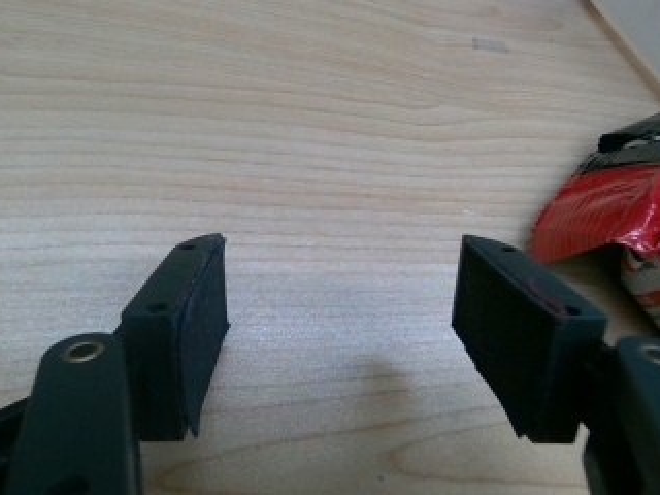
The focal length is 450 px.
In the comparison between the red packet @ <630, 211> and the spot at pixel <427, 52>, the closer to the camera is the red packet @ <630, 211>.
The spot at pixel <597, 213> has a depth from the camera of 137 mm.
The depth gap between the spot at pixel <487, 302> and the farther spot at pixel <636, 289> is 56 mm.
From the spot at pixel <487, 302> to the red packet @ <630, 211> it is 67 mm.
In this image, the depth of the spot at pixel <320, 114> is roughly 165 mm.
